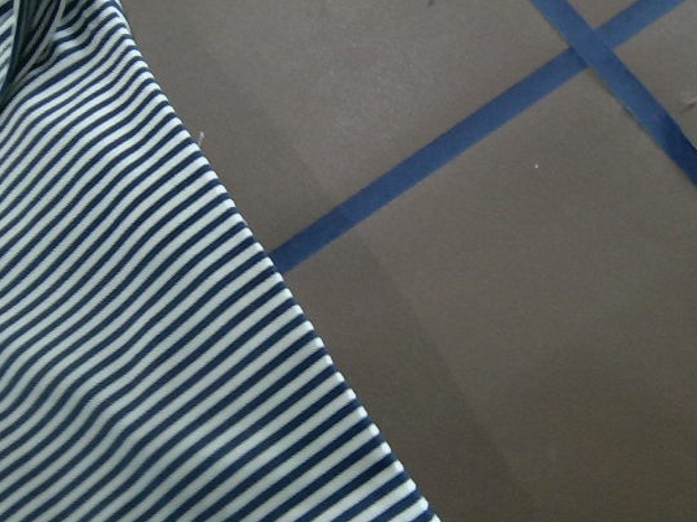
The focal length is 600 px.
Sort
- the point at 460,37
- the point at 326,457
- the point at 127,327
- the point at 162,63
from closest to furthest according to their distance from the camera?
the point at 326,457, the point at 127,327, the point at 460,37, the point at 162,63

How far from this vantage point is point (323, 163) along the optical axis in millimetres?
226

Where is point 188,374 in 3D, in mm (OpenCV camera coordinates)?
(-52, 37, 194)

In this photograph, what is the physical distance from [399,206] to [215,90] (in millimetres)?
89

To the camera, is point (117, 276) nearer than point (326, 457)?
No

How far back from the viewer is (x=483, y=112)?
0.220m

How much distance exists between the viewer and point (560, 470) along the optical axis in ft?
0.620

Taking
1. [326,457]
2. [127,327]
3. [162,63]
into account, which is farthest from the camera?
[162,63]

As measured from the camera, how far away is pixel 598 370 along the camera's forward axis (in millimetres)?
194

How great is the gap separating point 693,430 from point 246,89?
0.198m

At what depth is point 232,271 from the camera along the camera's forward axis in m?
0.198

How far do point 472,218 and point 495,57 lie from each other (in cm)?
6.2

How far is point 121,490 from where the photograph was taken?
7.48 inches

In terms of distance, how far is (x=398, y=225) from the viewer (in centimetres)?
21.6

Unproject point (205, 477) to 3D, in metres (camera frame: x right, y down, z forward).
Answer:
(-0.043, 0.066, 0.182)

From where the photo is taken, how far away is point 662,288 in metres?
0.196

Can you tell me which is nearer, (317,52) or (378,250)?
(378,250)

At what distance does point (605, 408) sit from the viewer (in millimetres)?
191

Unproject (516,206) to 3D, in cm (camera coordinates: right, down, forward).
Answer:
(5.9, -1.9, 21.0)

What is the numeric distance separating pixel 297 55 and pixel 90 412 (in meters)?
0.152

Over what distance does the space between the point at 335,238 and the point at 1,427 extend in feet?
0.434

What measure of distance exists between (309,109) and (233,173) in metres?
0.038
